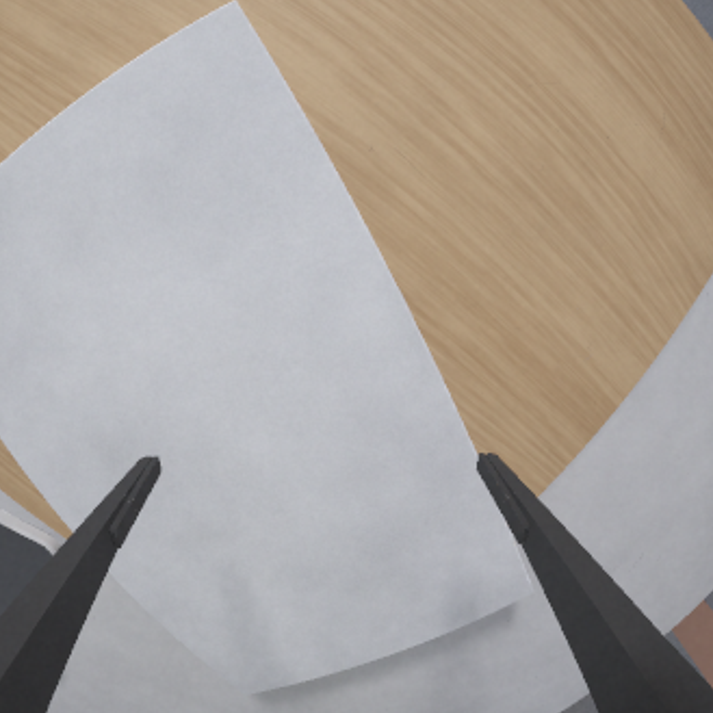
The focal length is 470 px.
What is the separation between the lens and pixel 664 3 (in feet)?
0.404

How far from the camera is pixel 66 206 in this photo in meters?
0.112

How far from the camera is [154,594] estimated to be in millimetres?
159

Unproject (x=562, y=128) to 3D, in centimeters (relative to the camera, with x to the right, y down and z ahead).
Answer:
(7.3, -7.7, 13.8)

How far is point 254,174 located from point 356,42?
58 millimetres

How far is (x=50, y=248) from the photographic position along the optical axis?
0.115 metres

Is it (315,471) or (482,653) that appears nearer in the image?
(315,471)

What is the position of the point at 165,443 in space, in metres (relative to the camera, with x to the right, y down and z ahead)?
(-0.060, 0.028, 0.138)

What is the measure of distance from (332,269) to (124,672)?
0.261 m

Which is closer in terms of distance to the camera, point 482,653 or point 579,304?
point 579,304

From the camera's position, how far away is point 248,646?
0.567 ft

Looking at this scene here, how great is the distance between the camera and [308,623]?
16.9 centimetres

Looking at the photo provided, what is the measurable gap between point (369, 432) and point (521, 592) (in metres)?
0.108

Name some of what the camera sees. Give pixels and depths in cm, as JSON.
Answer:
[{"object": "box", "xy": [224, 365], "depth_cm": 13.2}]

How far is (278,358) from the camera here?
13.2cm

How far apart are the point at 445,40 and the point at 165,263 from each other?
0.113 meters

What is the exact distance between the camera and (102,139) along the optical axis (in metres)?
0.107
